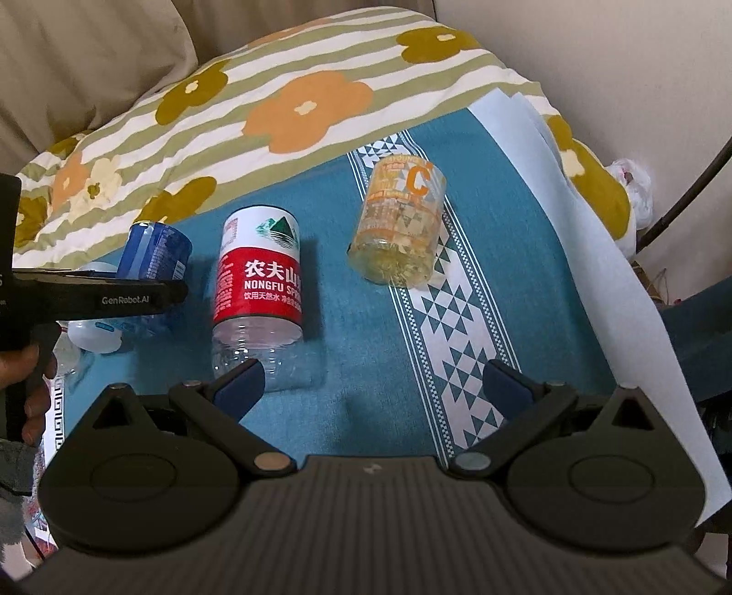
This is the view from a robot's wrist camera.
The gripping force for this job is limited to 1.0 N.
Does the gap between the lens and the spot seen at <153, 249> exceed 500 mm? No.
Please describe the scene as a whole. Several drink containers stand on a surface covered with a blue cloth that has a patterned white band. Behind it is a striped fabric with large flowers, and a plain pale wall is at the upper right. Dark gripper jaws are visible along the bottom edge, and part of another handheld device appears at the left.
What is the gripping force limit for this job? 1.0 N
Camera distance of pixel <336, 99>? 640 mm.
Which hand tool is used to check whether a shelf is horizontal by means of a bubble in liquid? A spirit level
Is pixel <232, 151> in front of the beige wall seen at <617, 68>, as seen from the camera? No.
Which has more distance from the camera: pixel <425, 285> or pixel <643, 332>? Pixel <425, 285>.
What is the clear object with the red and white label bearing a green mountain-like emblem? A plastic water bottle
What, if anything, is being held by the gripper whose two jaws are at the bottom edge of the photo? The gripper's jaws are open and it is not holding anything.
